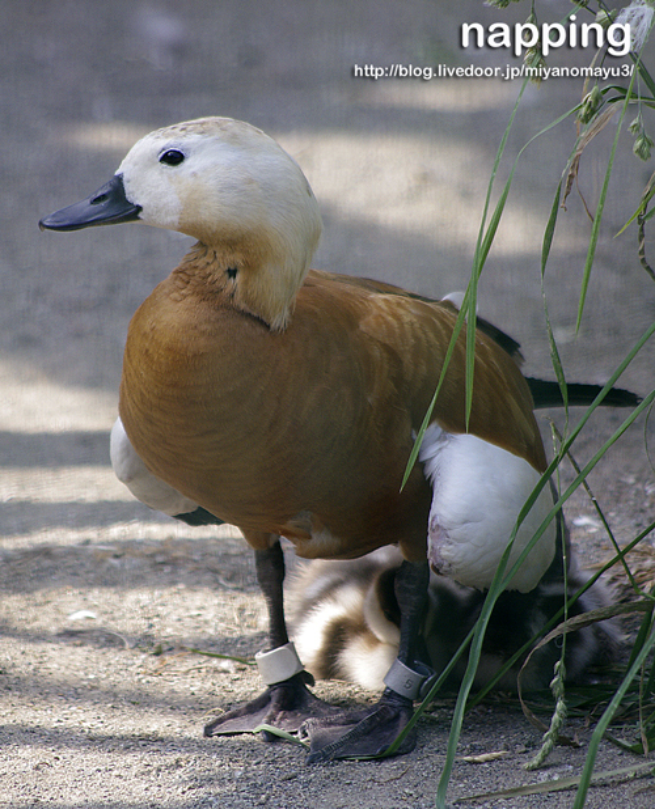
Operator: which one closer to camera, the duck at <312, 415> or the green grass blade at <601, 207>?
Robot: the green grass blade
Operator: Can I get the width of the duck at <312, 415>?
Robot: 172 mm
